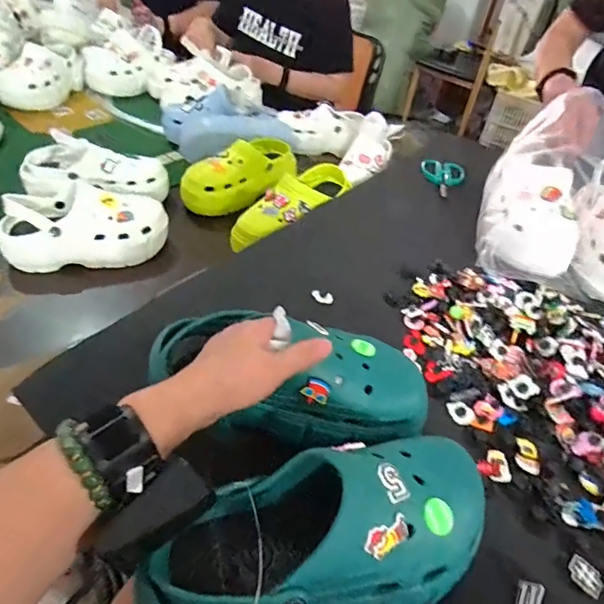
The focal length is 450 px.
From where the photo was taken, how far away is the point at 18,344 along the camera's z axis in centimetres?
63.8

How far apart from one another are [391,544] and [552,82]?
0.842m

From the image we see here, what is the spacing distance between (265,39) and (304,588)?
56.26 inches

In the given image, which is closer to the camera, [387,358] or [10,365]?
[387,358]

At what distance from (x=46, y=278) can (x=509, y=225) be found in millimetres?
709

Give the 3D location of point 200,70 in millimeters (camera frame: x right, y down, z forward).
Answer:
(-258, -589, 1133)

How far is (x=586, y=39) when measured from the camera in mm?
844

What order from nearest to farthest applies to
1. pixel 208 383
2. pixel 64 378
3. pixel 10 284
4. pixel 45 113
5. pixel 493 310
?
1. pixel 208 383
2. pixel 64 378
3. pixel 493 310
4. pixel 10 284
5. pixel 45 113

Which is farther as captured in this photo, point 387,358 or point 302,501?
point 387,358

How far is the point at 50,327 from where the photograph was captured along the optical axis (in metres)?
0.667

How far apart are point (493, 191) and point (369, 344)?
451 millimetres

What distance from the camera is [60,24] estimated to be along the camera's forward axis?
115.5 cm

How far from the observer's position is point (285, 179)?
2.574 feet

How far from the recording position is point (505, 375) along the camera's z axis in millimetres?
516

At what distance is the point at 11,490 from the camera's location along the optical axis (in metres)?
0.265

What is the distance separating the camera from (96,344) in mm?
515

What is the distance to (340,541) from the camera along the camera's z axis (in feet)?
0.919

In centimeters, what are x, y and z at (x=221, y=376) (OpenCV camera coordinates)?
(-6.0, 5.6, 33.3)

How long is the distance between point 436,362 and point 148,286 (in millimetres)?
469

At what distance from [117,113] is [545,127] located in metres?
0.991

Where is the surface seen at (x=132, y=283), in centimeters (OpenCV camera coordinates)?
(-27.4, -3.0, 72.0)

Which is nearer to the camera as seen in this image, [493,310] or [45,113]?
[493,310]

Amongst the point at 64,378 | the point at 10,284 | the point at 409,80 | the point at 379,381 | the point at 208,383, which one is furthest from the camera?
the point at 409,80
